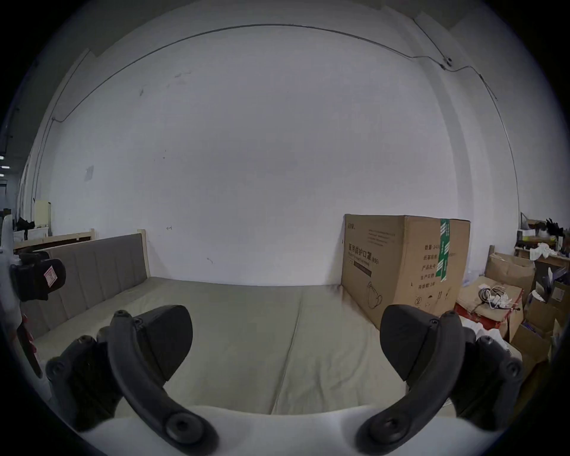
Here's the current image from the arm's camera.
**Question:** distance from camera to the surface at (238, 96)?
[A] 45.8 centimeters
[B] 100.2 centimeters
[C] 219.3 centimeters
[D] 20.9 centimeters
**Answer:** B

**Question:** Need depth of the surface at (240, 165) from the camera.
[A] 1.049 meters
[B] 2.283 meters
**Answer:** A

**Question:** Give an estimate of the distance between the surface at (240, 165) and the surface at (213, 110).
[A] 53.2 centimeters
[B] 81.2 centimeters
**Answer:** A

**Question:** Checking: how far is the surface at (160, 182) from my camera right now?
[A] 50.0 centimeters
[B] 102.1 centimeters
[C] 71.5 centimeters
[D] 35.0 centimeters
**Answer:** B

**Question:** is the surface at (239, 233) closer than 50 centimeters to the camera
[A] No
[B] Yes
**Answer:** A

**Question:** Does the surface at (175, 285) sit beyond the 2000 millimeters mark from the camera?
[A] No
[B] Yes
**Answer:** A

